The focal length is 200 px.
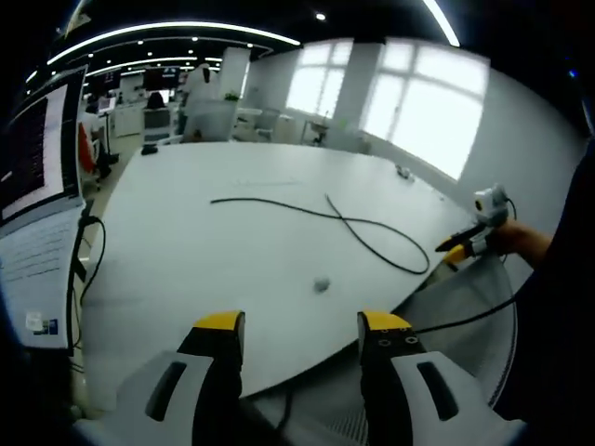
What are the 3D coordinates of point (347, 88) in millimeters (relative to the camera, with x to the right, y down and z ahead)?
(775, -2218, 2592)

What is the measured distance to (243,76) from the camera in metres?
4.076

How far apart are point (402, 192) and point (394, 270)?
789mm

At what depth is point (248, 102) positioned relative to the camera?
5.102 m

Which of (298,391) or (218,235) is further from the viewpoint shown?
(218,235)

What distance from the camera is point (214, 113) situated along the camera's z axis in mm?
1282

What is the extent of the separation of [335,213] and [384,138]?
238.9 cm

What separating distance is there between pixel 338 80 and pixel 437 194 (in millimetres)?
2649

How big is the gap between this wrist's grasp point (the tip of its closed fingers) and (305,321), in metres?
0.226

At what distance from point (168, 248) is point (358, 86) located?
3.257 m

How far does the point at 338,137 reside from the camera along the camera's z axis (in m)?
1.657

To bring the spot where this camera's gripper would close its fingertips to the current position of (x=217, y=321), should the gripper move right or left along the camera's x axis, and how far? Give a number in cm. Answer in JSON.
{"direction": "left", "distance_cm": 4.7}

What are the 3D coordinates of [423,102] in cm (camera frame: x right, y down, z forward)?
(158.9, -156.6, 179.4)

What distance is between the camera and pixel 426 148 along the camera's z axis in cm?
197.3

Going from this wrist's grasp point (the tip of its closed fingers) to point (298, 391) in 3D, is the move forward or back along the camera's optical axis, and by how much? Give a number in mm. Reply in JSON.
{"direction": "forward", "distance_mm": 94}

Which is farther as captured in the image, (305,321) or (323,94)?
(323,94)

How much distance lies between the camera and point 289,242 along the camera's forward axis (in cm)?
47.3

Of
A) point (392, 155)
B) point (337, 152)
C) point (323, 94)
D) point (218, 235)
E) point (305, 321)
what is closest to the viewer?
point (305, 321)

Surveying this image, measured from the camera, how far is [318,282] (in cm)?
38.1

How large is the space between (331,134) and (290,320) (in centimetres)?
165.3

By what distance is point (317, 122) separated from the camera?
10.811ft

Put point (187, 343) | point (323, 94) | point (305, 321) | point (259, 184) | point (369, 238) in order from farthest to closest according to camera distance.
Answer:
point (323, 94)
point (259, 184)
point (369, 238)
point (305, 321)
point (187, 343)

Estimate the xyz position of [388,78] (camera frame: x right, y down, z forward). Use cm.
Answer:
(128.1, -211.7, 205.4)

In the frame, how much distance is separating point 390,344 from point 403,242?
0.630m

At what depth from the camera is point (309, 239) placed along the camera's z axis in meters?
0.505

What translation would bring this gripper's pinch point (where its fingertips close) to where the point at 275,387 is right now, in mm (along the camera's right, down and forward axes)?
(-38, 179, 95)
